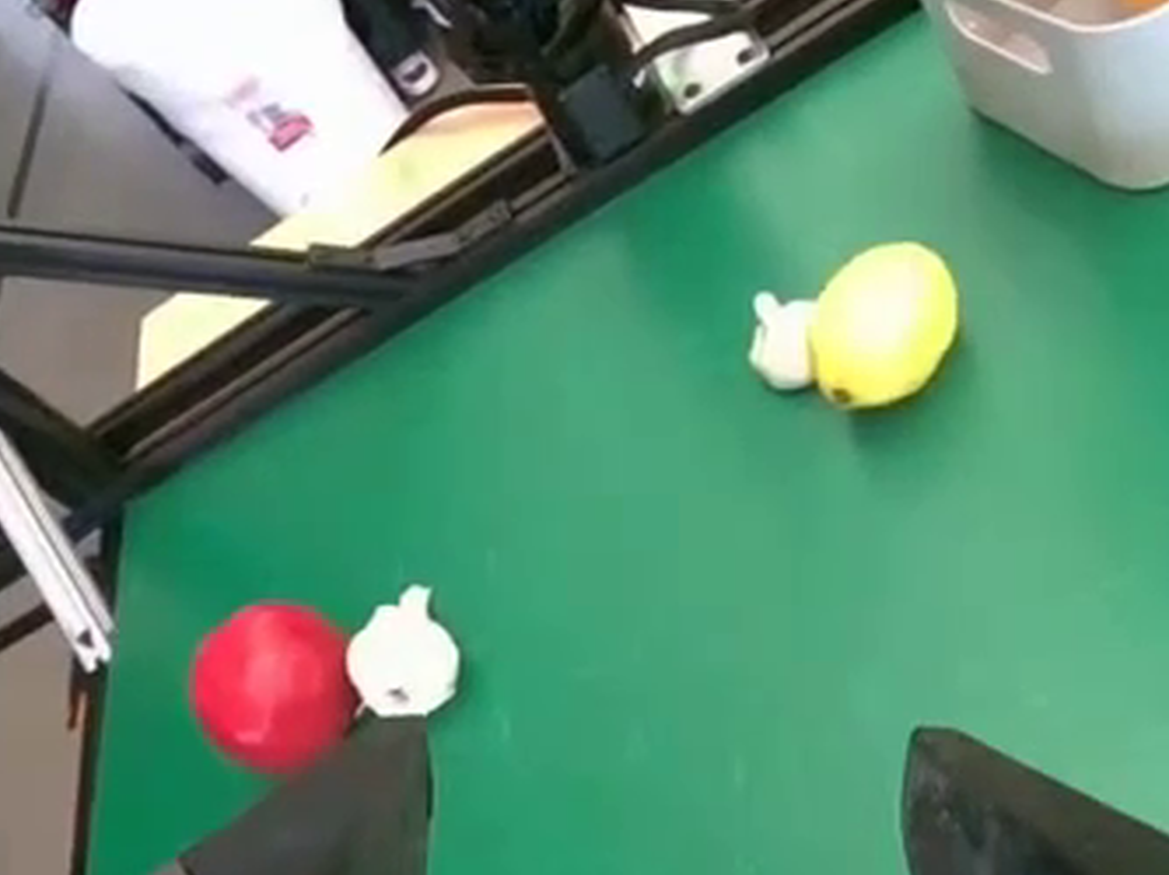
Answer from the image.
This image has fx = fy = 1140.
Is the lemon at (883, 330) neither right of the centre nor in the exact middle of the photo?
[A] yes [B] no
[B]
After spinning the image half a turn, is the lemon on the left-hand side?
[A] yes [B] no
[A]
